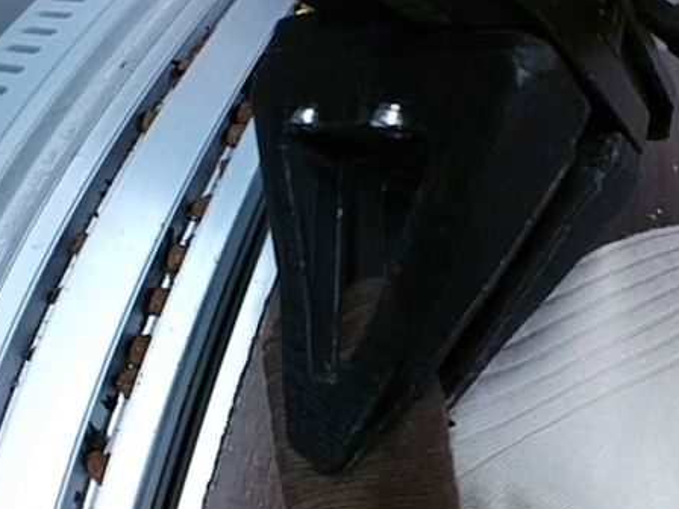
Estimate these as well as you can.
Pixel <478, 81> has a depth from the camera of 6.6 centimetres.
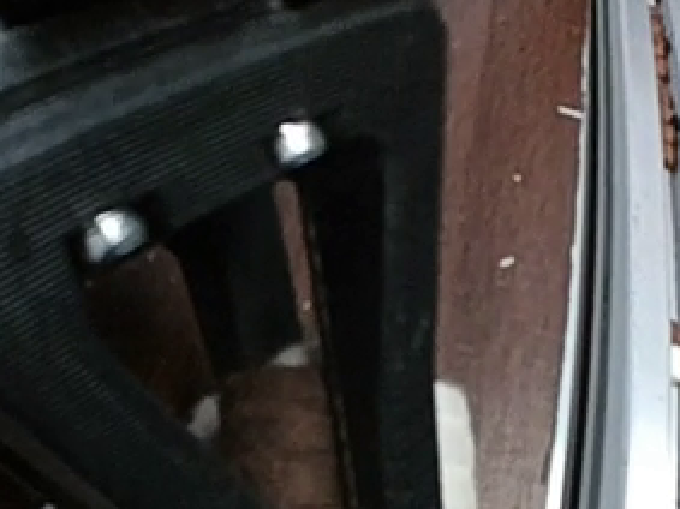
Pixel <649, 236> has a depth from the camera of 17.7 centimetres.
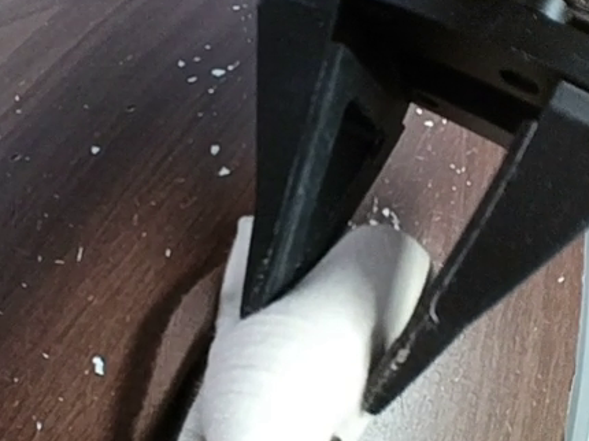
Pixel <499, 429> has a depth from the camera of 13.5 centimetres.
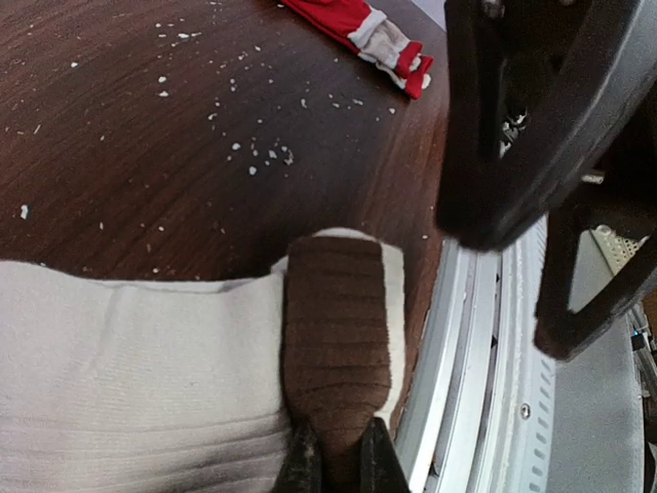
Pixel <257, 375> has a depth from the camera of 9.3 centimetres.
